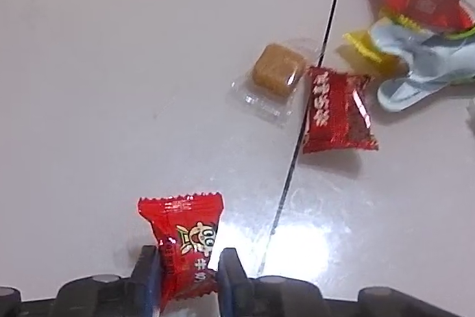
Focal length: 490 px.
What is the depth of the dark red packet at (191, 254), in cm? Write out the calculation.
True span ≈ 3.5 cm
Edge pixels: (178, 196), (201, 296)
Span in pixels = √((201 − 178)² + (296 − 196)²) = 103 px
Distance from the camera = focal length × true span ÷ span in pixels = 490 × 3.5 ÷ 103 = 16.7 cm
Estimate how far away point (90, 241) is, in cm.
19.5
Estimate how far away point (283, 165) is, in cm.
21.8
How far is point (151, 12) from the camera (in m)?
0.259
